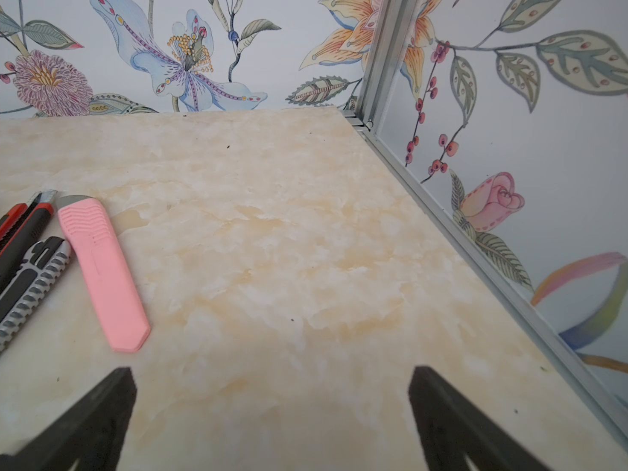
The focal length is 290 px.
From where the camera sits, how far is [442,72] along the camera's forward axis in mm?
389

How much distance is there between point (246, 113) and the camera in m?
0.42

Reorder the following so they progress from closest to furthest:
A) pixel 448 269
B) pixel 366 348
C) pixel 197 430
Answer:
pixel 197 430 → pixel 366 348 → pixel 448 269

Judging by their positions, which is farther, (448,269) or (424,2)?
(424,2)

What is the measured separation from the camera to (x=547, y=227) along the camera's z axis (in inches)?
11.85

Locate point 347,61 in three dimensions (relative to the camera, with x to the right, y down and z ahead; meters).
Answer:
(0.051, -0.258, 0.459)

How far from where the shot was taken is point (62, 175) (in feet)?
0.86

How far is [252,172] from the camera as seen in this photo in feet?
1.04

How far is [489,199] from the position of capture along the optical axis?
0.35 metres

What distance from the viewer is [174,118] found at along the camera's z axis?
37.5cm

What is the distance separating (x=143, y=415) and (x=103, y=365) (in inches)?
1.57

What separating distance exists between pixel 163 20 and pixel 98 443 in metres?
0.43

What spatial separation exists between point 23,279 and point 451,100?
1.511 ft

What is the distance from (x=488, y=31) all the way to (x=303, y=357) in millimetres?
367

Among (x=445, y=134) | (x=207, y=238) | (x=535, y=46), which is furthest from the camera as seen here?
(x=445, y=134)

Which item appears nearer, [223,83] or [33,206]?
[33,206]

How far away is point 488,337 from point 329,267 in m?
0.12

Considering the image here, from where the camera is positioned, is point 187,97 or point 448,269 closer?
point 448,269

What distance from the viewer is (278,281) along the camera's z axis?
0.22 m

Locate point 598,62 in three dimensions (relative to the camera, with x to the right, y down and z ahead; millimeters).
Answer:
(220, -127, 257)

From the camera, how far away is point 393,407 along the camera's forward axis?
17.9cm

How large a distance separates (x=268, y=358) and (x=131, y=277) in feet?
0.39

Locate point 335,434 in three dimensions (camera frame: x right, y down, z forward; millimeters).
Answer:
(11, 101, 163)
